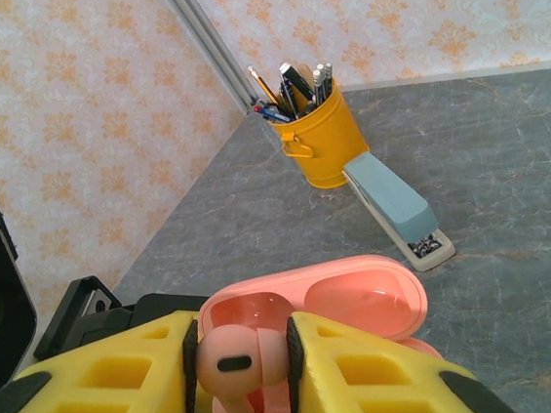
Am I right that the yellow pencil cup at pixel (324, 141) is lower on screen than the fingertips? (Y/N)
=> N.
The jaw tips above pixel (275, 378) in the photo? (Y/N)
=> Y.
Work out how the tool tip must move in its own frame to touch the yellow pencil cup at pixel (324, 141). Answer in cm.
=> Right 9.4cm / down 7.3cm / forward 35.3cm.
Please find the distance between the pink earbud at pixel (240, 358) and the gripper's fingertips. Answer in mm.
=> 12mm.
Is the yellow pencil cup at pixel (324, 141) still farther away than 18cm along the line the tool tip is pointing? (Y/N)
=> Y.
